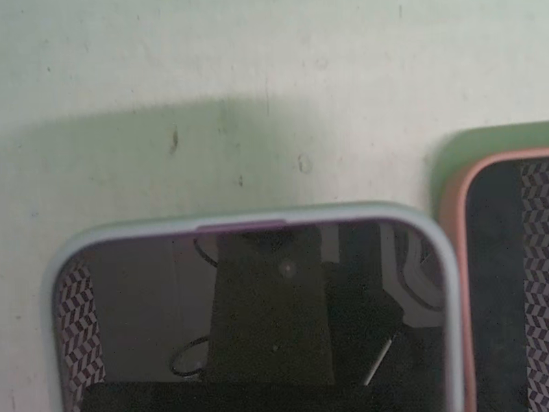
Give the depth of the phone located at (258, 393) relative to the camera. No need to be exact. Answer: 0.08 m
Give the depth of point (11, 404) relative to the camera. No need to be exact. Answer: 0.11 m
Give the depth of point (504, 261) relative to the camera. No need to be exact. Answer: 0.13 m
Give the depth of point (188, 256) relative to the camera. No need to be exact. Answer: 0.08 m
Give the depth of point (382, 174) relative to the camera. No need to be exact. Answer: 0.13 m
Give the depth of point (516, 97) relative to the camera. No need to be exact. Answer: 0.14 m
